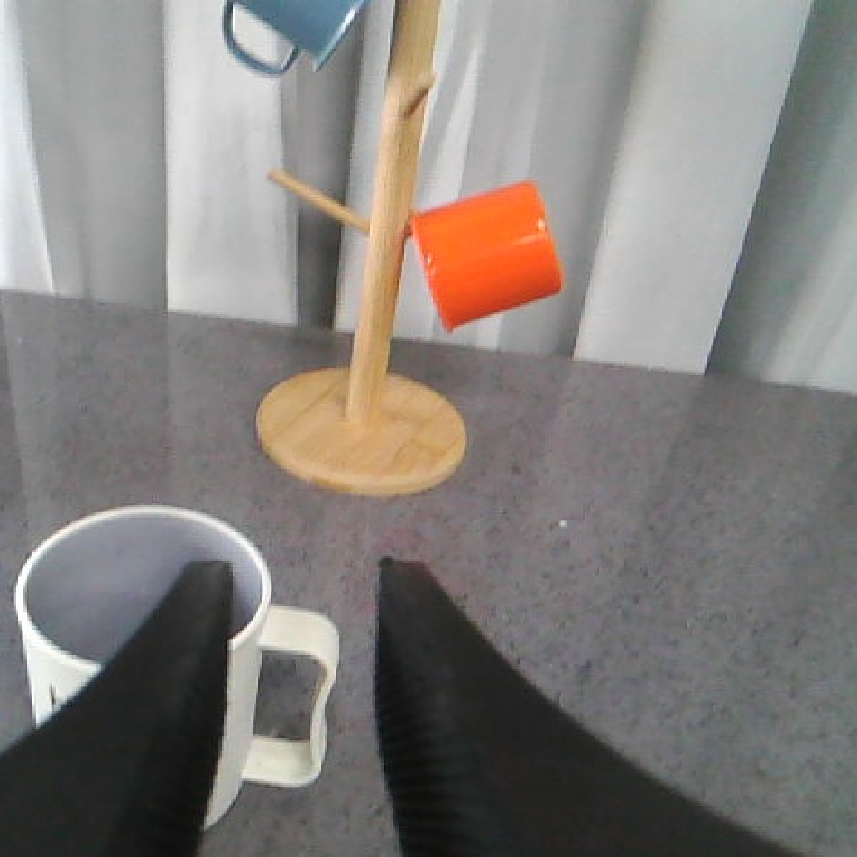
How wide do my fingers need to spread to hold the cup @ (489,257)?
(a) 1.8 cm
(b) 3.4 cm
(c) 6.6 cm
c
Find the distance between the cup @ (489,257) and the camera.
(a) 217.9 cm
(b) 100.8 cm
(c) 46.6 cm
c
